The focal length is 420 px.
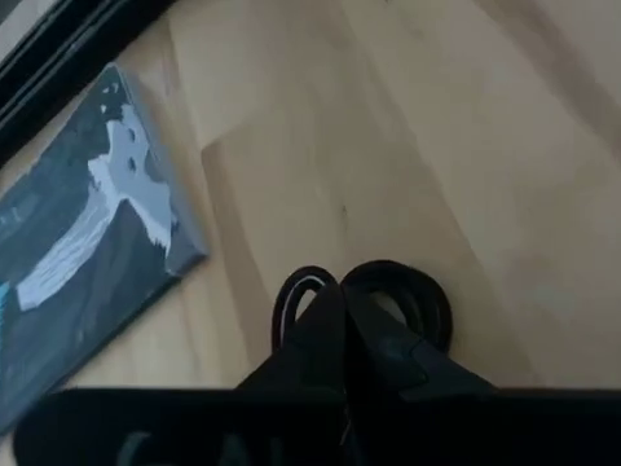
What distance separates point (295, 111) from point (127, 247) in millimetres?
108

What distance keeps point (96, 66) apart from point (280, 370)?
29.3 cm

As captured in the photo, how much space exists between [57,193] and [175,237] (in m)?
0.118

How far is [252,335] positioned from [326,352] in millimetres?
101

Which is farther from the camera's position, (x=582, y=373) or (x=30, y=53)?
(x=30, y=53)

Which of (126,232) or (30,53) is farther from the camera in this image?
(30,53)

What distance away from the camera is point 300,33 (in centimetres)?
19.6

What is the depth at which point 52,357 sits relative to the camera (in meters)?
0.220

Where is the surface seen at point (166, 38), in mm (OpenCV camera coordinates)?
(-87, -118, 252)

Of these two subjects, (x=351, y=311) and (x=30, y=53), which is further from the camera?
(x=30, y=53)

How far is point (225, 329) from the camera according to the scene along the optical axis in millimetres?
172

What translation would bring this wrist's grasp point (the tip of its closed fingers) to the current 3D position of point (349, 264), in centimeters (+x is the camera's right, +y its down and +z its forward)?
(0.5, -0.9, 4.2)

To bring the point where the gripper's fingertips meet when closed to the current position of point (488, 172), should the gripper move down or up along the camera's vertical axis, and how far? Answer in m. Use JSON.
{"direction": "up", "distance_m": 0.040}

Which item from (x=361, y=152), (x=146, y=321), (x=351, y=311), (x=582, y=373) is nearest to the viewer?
(x=351, y=311)

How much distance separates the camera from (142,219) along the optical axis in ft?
0.687

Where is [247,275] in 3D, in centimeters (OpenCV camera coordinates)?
(-2.6, 1.7, 17.4)

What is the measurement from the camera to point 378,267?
0.455ft

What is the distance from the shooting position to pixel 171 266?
0.629ft

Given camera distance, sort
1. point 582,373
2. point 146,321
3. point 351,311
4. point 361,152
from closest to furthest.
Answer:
1. point 351,311
2. point 582,373
3. point 361,152
4. point 146,321

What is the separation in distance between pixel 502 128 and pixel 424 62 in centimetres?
4.2

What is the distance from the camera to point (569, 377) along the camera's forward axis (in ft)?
0.363

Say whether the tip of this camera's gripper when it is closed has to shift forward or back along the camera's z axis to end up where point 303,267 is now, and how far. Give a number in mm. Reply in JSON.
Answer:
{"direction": "forward", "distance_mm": 50}

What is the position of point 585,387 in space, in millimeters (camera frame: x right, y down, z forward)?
(72, 40, 108)

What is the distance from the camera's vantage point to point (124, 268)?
8.16 inches

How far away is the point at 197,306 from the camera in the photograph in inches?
7.22

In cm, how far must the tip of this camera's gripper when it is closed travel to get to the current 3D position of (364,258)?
4.3

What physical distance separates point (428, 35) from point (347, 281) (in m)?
0.099
